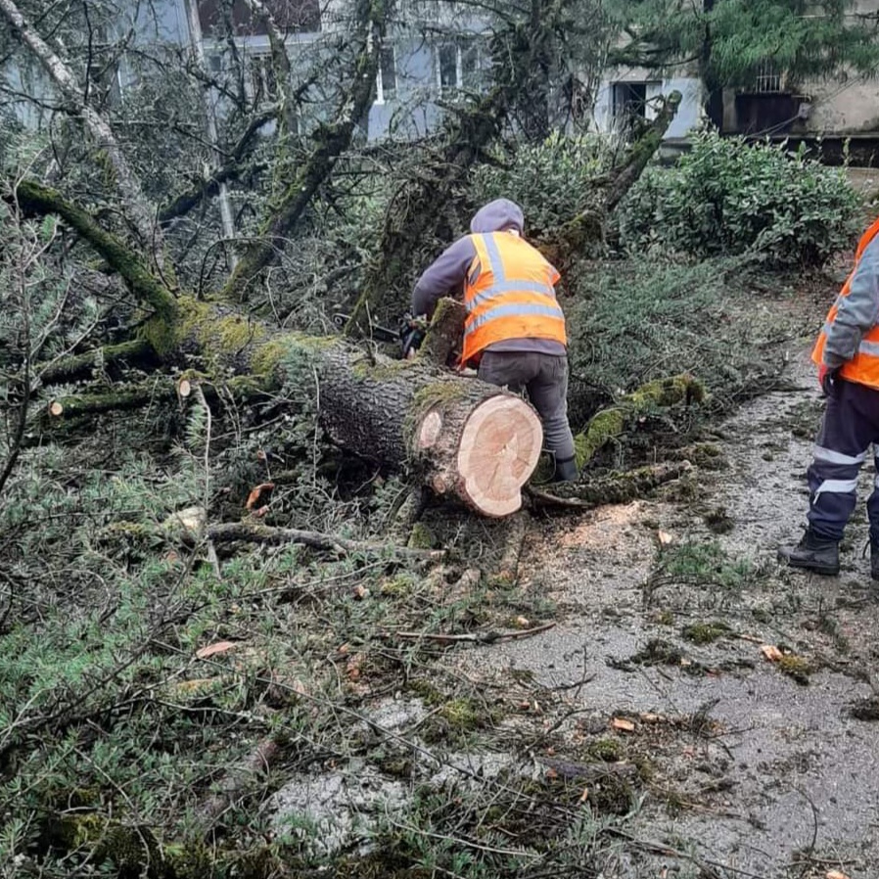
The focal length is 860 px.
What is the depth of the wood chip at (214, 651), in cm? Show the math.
Edges: (195, 655), (240, 642)
Physical size ≈ 14.4 cm
Size in pixels = √((240 − 195)² + (655 − 642)²) = 47 px
Depth = focal length × physical size / size in pixels = 860 × 14.4 / 47 = 263.5 cm
